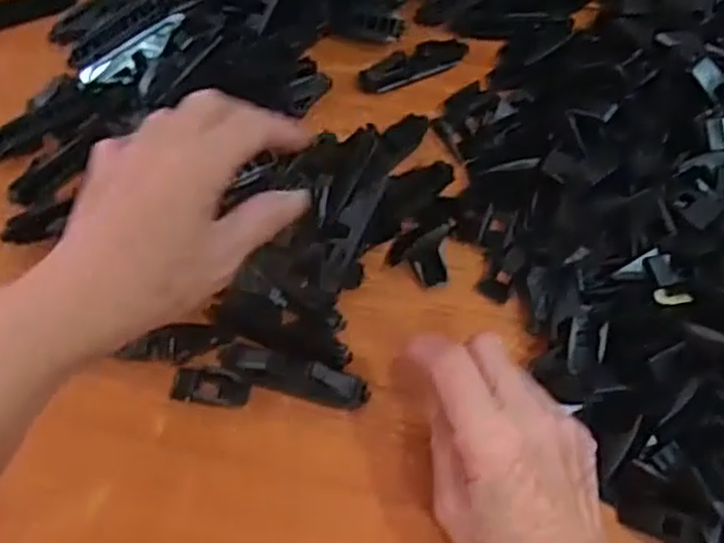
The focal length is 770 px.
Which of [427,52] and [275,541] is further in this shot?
[427,52]

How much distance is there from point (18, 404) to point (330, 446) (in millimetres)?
171

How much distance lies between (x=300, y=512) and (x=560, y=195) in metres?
0.23

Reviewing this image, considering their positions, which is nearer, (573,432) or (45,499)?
(573,432)

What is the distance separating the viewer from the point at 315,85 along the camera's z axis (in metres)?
0.52

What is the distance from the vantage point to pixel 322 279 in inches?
16.56

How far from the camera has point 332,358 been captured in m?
0.41

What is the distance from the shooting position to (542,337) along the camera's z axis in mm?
424

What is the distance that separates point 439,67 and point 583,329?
21.8 centimetres

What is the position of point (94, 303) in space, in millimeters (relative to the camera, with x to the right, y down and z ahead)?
(-102, 12, 292)

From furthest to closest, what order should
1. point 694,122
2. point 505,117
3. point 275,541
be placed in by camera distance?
point 505,117
point 694,122
point 275,541

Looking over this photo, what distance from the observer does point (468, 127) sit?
49.4 centimetres

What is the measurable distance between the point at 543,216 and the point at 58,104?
321mm

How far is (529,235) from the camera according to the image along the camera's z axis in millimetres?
451

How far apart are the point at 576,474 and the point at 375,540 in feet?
0.35

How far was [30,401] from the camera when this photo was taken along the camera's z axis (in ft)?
0.92

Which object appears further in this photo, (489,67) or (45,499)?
(489,67)

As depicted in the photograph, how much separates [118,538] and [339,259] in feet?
0.59

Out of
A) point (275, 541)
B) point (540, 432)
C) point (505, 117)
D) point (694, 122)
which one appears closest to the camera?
point (540, 432)

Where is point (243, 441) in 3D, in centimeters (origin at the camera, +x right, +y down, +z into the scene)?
(-6.2, 8.9, 40.3)

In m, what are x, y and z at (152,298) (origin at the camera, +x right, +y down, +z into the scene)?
(-0.083, 0.011, 0.305)

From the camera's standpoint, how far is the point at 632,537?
1.242ft

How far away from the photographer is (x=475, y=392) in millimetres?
337
